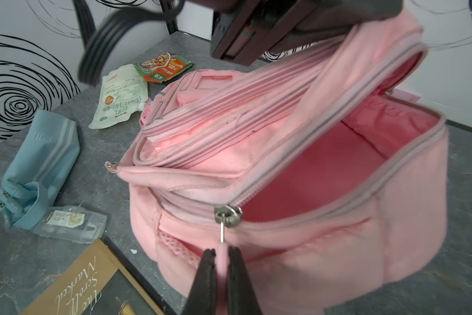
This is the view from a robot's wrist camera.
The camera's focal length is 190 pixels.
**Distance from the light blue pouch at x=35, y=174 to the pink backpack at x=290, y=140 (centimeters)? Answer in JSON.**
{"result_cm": 43.9}

